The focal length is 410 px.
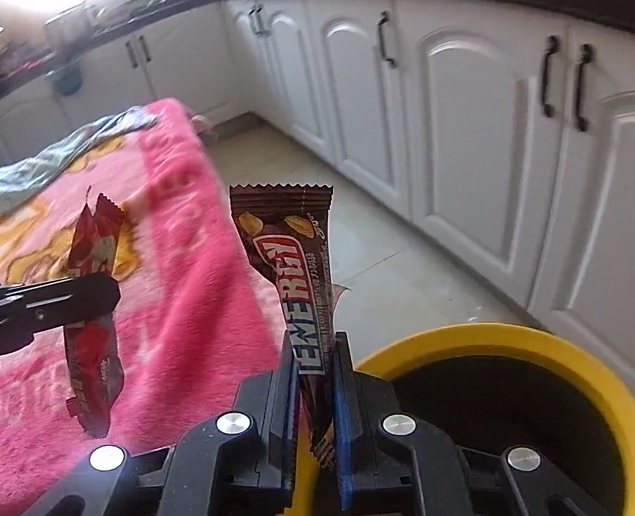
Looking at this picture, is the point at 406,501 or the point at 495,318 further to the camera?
the point at 495,318

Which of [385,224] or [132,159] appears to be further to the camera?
[385,224]

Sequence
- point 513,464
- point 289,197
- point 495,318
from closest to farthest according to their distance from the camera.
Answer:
point 513,464
point 289,197
point 495,318

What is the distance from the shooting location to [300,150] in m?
1.660

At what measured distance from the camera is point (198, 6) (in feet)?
4.986

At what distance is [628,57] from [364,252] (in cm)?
88.7

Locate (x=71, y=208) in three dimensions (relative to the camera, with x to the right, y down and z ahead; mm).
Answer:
(-354, -69, 507)

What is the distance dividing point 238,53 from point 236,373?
1745 mm

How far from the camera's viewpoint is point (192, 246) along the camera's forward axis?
0.383 metres

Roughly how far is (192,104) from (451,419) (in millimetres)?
1803

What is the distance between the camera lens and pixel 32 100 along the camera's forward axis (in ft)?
4.433

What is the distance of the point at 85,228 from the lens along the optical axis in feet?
0.516

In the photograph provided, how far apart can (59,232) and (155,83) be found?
1.428m

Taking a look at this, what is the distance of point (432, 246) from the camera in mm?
1113

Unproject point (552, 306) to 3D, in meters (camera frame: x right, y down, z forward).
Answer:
(0.457, 0.097, 0.693)

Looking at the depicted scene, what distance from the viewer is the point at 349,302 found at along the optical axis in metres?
1.043

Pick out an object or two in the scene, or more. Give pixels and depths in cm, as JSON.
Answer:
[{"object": "yellow bin", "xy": [629, 405], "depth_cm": 22.2}]

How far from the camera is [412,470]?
6.9 centimetres
